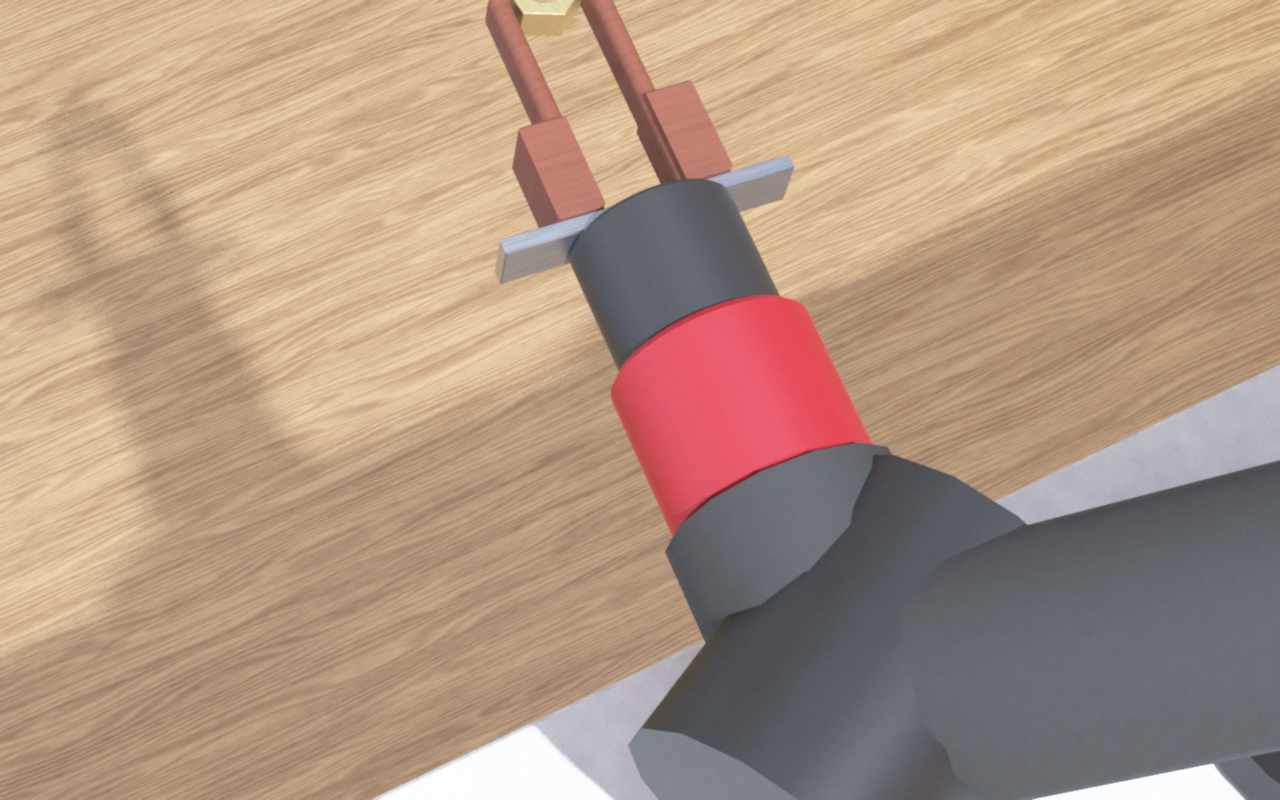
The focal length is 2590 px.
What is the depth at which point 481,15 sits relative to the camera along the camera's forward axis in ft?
7.06

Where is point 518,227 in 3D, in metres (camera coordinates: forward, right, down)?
(2.053, -0.096, -0.137)

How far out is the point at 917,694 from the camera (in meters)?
0.76

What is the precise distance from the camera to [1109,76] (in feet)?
6.95

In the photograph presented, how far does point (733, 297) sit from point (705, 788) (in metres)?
0.16

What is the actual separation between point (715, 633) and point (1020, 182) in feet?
4.35

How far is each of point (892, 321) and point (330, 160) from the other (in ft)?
1.54

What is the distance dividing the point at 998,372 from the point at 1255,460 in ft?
3.39

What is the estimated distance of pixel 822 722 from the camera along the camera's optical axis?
0.76 meters

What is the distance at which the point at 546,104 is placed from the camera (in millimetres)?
886

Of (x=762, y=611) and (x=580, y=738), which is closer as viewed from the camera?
(x=762, y=611)

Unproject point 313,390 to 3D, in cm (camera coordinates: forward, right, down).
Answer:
(198.5, -25.1, -0.7)

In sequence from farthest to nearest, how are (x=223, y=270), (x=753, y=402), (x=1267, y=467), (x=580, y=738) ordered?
(x=223, y=270) > (x=580, y=738) > (x=753, y=402) > (x=1267, y=467)

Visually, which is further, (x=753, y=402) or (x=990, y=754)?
(x=753, y=402)

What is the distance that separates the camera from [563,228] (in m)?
0.86

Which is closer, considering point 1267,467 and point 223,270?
point 1267,467

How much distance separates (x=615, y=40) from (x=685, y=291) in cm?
11.4

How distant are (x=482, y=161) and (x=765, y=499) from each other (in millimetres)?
1312

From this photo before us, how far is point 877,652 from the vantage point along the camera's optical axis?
0.77 m

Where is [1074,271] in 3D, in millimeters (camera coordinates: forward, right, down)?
(2031, 341, -101)

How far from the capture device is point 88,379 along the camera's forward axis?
199.1 centimetres

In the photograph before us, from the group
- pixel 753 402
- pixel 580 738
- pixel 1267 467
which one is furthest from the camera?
pixel 580 738

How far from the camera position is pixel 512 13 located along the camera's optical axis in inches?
35.51
